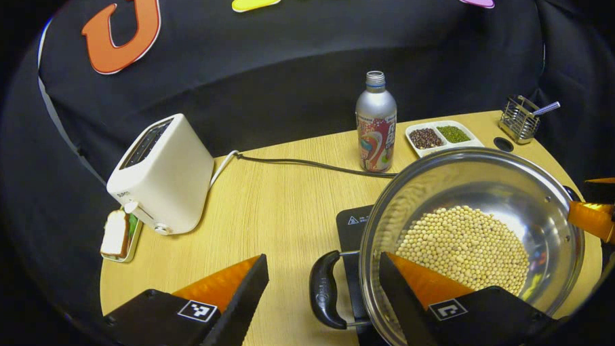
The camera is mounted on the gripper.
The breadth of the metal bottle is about 2 inches.
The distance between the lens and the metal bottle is 10 inches.
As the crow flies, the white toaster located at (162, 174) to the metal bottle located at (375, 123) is 12 inches.
